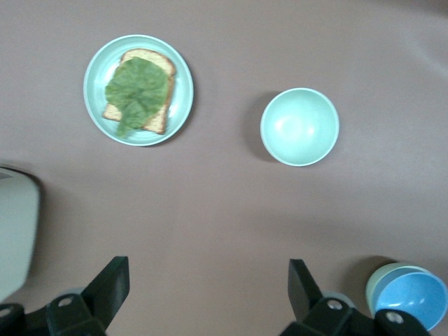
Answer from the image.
[request] How far in front of the end effector tip, along its axis, is the bowl at (299, 126)?
[reply] Close to 35.9 cm.
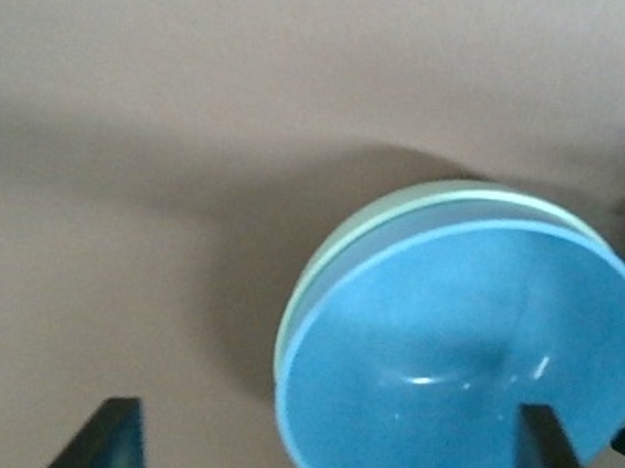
[request] How far in front of the end effector tip, along its axis, is the blue bowl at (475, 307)?
[reply] Close to 13.7 cm.
